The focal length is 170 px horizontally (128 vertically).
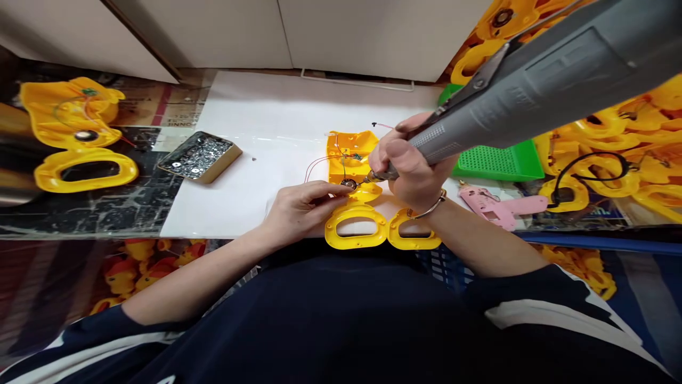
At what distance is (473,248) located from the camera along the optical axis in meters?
0.197

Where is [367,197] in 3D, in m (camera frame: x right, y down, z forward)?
(0.032, 0.010, 0.256)

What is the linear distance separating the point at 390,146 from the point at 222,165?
25.5 centimetres

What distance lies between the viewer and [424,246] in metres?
0.244

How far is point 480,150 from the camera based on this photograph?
1.026 ft

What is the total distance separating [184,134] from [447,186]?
0.451 meters

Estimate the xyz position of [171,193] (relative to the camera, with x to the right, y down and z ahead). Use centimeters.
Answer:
(-25.1, 0.3, 24.8)

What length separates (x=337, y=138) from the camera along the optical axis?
24.5 cm

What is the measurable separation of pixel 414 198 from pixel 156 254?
1138mm

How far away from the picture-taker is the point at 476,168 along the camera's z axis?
29.9 centimetres

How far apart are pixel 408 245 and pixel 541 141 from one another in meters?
0.321

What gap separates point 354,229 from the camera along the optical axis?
25.3cm

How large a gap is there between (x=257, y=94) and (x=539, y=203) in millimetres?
537

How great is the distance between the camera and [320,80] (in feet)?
1.137

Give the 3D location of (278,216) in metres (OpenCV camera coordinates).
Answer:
(-0.072, 0.035, 0.185)

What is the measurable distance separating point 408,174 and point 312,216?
122 millimetres

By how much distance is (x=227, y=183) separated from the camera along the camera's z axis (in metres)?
0.259

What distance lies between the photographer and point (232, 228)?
9.29 inches
